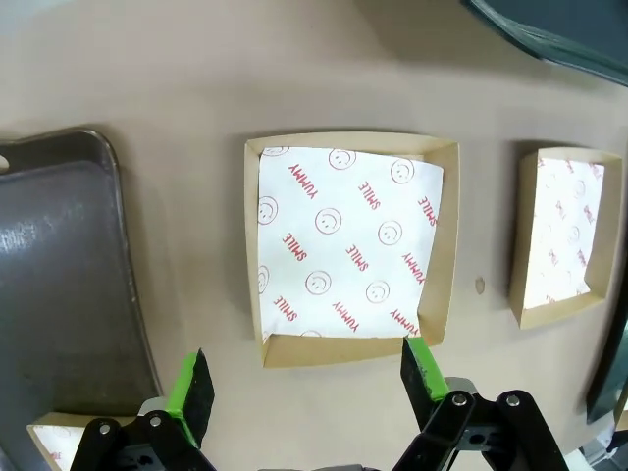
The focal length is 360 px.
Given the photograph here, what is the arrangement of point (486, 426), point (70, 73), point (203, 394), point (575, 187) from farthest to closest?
point (575, 187)
point (70, 73)
point (203, 394)
point (486, 426)

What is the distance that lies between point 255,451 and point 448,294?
0.699 ft

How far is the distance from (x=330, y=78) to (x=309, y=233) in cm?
10.4

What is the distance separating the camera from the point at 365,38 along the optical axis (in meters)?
0.215

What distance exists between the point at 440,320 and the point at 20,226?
31.5 centimetres

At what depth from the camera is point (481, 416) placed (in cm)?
8.7

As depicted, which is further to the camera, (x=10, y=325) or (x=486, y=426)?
(x=10, y=325)

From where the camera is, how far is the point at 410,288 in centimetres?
25.3

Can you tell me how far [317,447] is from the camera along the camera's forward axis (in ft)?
0.942

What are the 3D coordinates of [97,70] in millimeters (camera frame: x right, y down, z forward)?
(-141, -115, 190)

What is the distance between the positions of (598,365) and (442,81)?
419mm

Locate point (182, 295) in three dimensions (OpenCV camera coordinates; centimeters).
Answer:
(-8.7, 3.7, 23.5)

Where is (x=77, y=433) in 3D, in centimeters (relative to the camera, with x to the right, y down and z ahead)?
(-18.8, 15.6, 21.7)

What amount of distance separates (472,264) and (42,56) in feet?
1.203

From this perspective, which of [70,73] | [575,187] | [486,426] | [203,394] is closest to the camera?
[486,426]

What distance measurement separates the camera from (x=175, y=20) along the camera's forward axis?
192 mm

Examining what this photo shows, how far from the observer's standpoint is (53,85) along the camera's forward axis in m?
0.185

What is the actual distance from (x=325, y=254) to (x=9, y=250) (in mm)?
239

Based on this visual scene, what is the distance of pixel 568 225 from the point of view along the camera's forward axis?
0.262 m

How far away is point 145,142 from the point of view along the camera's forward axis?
208mm

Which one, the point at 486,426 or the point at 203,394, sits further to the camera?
the point at 203,394

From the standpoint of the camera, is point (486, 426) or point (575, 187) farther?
point (575, 187)

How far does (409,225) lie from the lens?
0.238m
